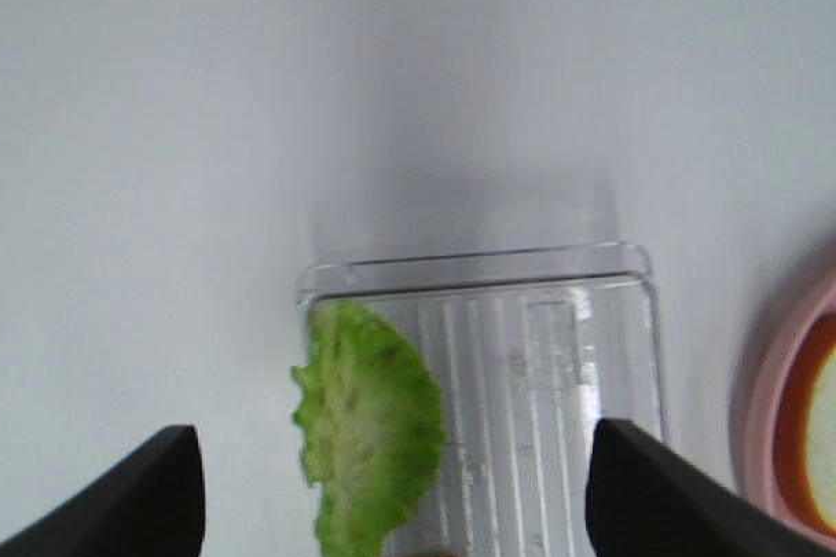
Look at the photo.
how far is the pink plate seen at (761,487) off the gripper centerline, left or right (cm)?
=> The arm's lateral step to align the jaws with the pink plate seen at (761,487) is 15.9 centimetres to the right.
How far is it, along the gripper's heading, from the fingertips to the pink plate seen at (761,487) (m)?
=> The along-axis distance from the fingertips to the pink plate seen at (761,487) works out to 0.140 metres.
